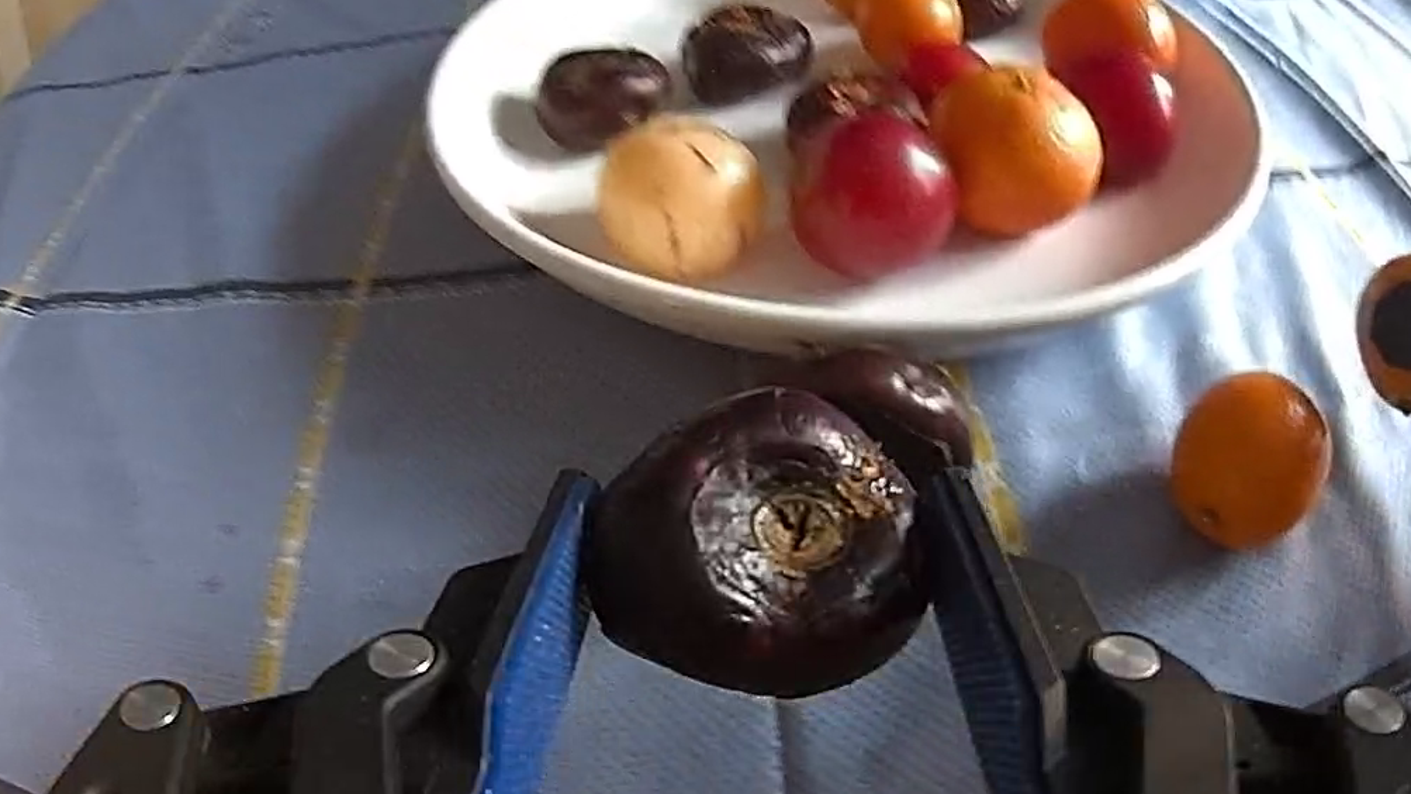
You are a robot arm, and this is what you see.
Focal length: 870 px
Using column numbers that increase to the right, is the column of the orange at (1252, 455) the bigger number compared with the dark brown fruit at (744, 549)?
yes

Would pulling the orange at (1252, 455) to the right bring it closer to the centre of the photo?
no

